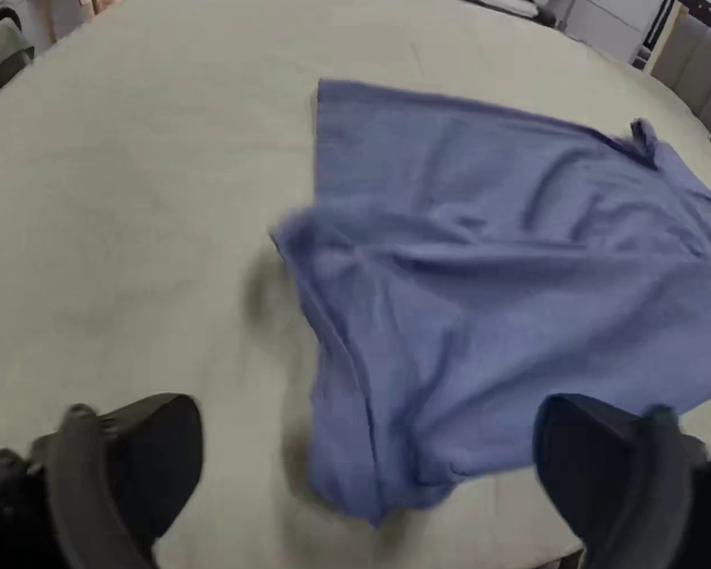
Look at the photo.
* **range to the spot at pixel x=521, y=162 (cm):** 24
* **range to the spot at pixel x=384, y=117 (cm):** 27
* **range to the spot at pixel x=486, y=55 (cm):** 40
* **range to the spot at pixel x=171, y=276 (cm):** 17
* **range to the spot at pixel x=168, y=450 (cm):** 7
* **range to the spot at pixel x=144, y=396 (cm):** 14
